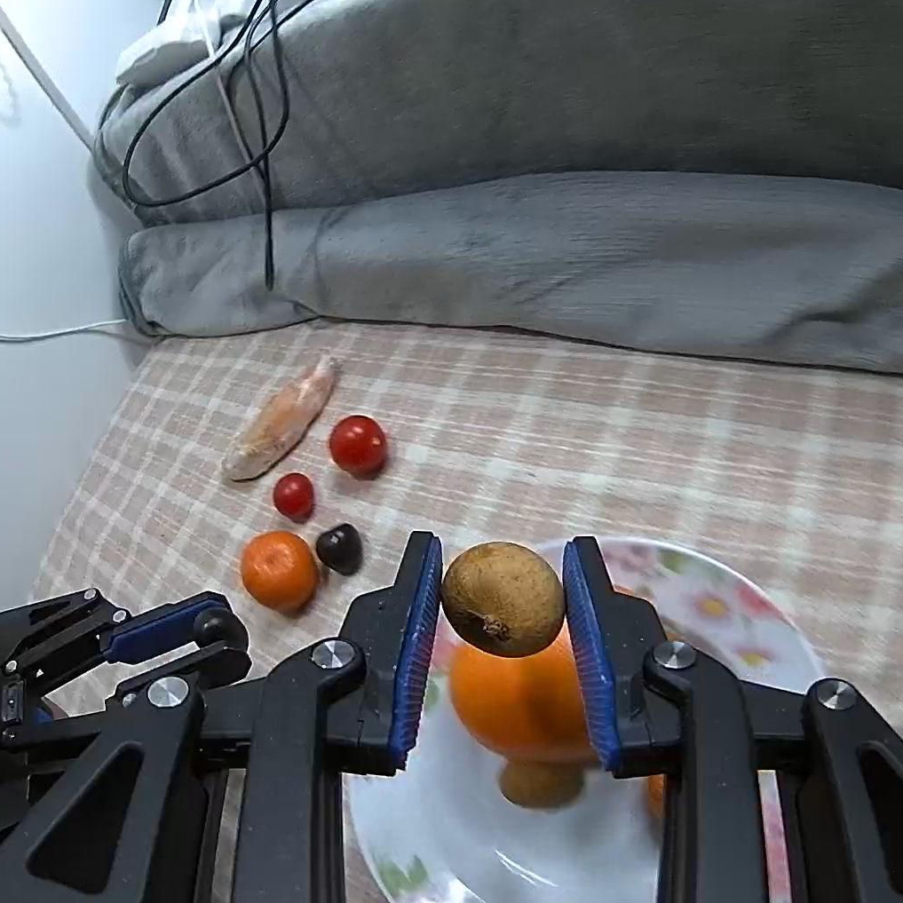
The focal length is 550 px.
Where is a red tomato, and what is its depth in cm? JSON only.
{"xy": [356, 442], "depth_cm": 27.9}
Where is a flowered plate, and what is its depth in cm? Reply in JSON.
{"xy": [459, 875], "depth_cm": 15.0}
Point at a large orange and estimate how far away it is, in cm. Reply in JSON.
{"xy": [518, 707], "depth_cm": 14.7}
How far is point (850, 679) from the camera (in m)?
0.16
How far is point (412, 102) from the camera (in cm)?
26.2
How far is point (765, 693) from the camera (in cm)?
7.2
